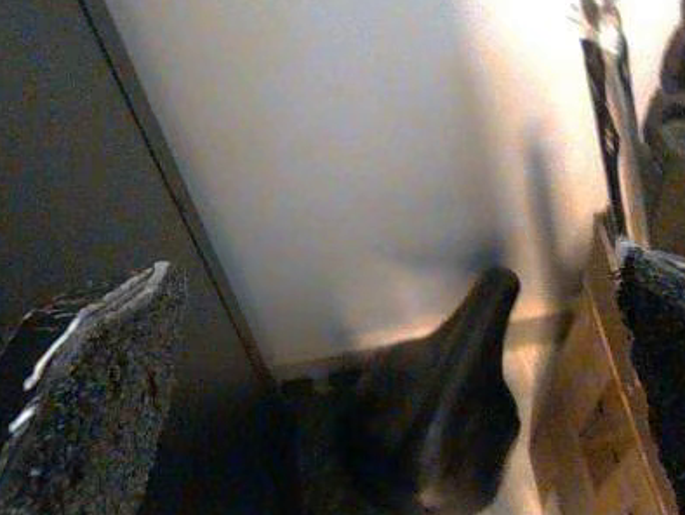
[request] Of point <126, 460> and point <141, 145>, is the latter farther from the camera?
[reply] Yes
[request] Which sits in front relative to the camera, point <359, 65> or point <682, 166>?
[reply] Point <682, 166>
[request] Please tell me the depth of point <499, 347> as seen from the camera. Roughly is fine.
[reply] 0.63 m
[request] Point <110, 486> is how far from the camera? Roughly is fine.
[reply] 0.08 m
[request] please estimate depth for point <482, 181>
Roughly is fine.
[reply] 0.60 m
[request] Next, the distance between point <141, 145> and point <110, 486>. Roughly is fine.
[reply] 0.32 m
